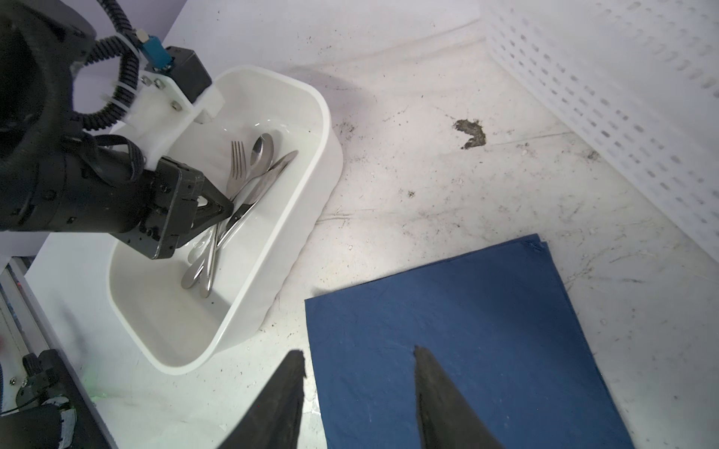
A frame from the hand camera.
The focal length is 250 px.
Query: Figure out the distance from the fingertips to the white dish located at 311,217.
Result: I estimate 15 cm.
